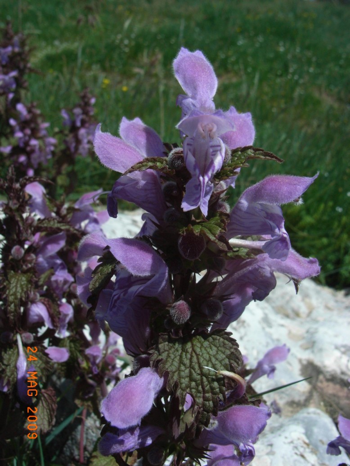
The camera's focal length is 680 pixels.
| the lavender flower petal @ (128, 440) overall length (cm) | 1.1 |
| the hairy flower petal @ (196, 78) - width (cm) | 0.6 |
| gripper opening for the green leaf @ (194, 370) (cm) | 1.3 |
